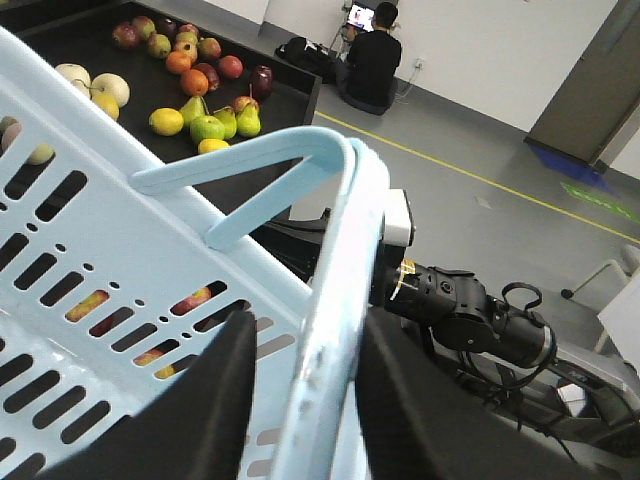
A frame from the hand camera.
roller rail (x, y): roller rail not found
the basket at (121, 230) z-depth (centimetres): 23.6
